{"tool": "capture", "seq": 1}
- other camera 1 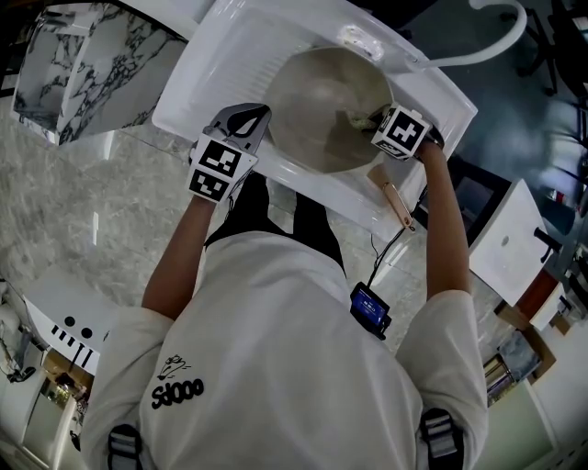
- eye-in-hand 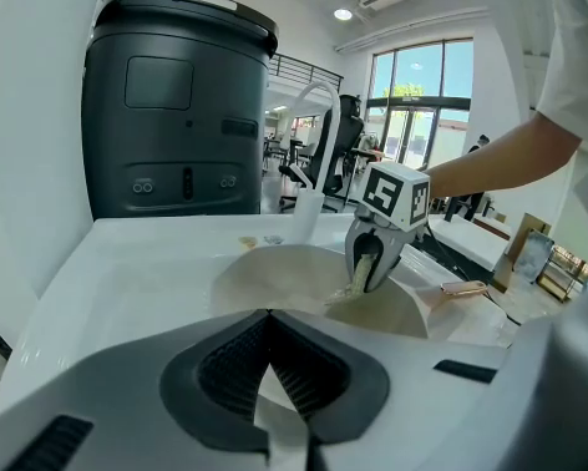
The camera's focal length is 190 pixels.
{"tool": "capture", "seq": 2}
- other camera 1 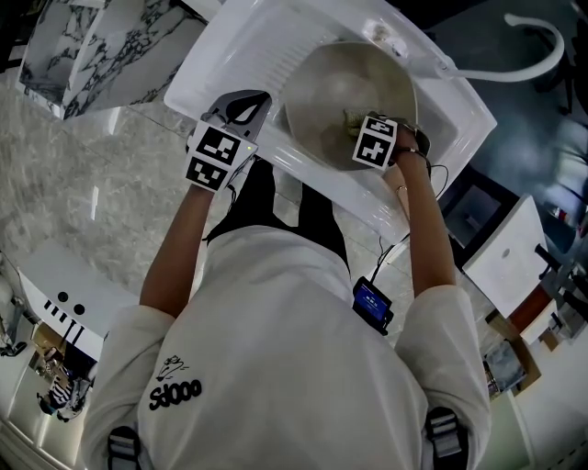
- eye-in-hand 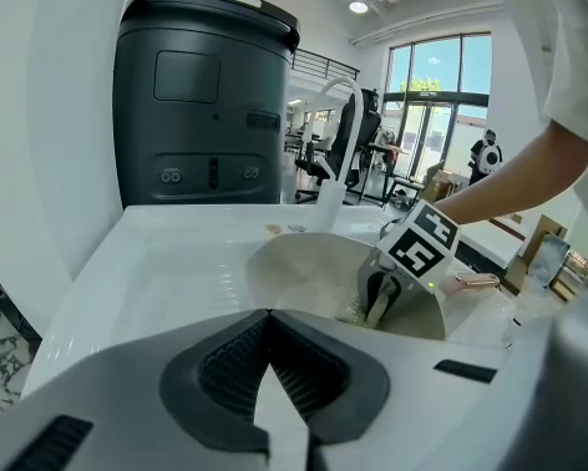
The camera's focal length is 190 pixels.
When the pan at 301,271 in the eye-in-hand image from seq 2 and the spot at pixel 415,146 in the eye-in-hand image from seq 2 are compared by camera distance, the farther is the spot at pixel 415,146 in the eye-in-hand image from seq 2.
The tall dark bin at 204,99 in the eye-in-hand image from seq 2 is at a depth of 34.8 cm.
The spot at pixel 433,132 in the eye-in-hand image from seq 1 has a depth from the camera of 377.0 cm.
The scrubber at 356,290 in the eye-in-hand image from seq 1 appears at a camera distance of 30.3 cm.
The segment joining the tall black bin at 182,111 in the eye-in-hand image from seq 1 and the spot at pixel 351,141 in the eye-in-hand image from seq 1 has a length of 139.1 cm.
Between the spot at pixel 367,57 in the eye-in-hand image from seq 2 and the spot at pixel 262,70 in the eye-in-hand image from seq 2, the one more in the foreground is the spot at pixel 262,70 in the eye-in-hand image from seq 2.
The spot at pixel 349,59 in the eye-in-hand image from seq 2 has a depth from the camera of 456.2 cm.
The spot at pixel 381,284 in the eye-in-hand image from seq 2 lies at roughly 29.0 cm from the camera.
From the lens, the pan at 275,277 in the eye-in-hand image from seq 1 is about 36.9 cm away.
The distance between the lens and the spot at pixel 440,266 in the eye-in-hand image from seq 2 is 18.8 cm.
